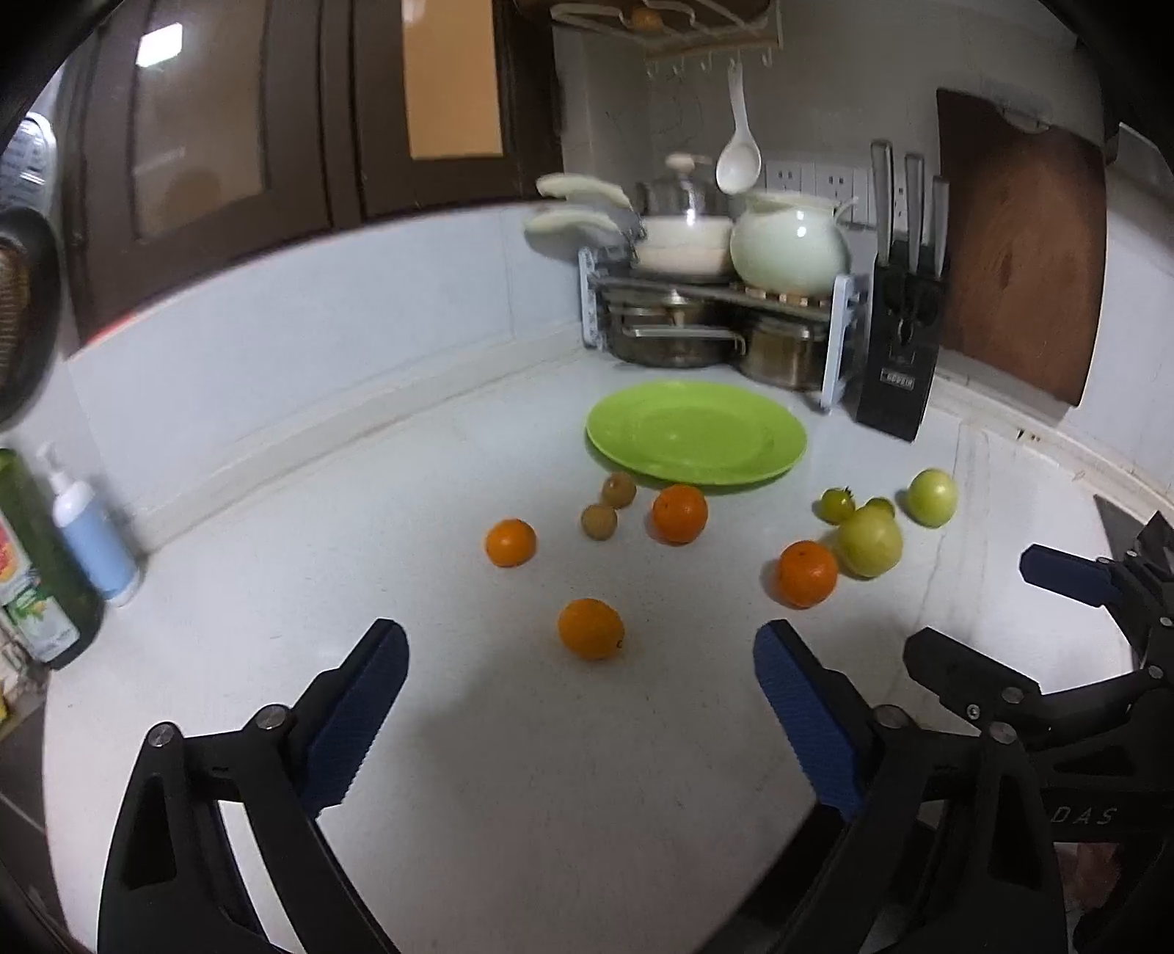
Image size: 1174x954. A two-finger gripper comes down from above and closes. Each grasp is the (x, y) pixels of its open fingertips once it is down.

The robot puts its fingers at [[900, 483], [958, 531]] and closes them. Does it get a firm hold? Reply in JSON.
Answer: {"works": true}

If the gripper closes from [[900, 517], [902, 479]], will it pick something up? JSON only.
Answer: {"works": false, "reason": "slips"}

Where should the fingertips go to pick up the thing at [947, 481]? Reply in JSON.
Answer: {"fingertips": [[898, 487], [960, 526]]}

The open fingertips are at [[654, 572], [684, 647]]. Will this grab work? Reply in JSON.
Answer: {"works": false, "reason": "misses"}

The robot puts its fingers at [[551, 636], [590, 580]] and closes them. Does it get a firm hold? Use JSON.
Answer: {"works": false, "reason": "slips"}

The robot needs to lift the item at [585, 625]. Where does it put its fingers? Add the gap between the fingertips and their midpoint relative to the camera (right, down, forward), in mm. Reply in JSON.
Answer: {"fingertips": [[564, 688], [616, 600]], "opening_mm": 68, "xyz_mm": [6, 82, 248]}

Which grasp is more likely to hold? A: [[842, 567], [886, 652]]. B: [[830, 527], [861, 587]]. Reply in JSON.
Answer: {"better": "B", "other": "finger_hits_object"}

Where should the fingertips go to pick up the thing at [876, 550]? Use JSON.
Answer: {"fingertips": [[822, 535], [908, 574]]}

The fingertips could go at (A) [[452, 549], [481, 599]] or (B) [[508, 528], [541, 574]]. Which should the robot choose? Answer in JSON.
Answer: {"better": "B", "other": "misses"}

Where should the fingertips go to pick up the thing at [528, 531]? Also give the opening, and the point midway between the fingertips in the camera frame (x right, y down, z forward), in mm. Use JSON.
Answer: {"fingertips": [[475, 587], [553, 524]], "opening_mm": 80, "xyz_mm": [-46, 40, 313]}

